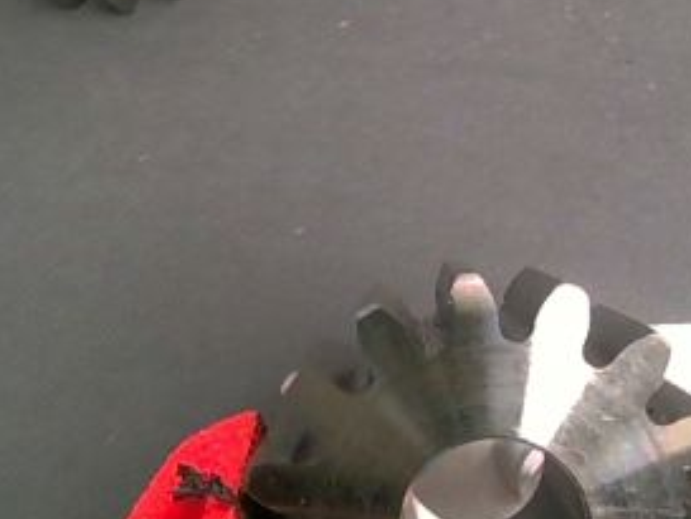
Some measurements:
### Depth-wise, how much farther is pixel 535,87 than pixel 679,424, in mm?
87 millimetres

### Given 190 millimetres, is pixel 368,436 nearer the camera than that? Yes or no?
yes

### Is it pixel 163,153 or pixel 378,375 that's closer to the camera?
pixel 378,375

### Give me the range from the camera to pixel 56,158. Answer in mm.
173 millimetres

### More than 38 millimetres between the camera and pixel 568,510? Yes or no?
yes

